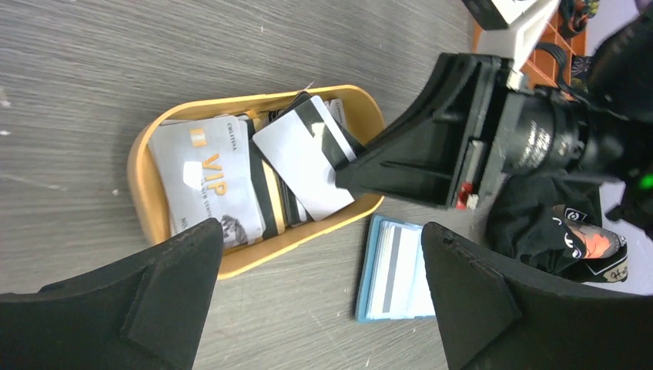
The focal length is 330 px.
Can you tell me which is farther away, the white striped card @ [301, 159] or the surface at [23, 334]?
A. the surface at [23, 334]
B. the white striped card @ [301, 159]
B
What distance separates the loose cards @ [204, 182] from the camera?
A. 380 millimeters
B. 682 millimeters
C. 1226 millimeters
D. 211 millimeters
D
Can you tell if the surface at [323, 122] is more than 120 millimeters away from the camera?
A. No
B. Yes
B
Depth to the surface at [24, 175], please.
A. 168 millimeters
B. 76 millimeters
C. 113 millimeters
A
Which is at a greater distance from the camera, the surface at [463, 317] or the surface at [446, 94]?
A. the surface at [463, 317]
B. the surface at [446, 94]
B
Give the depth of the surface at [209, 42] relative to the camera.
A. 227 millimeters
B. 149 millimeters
A
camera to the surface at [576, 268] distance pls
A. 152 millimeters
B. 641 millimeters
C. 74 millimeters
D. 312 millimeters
B
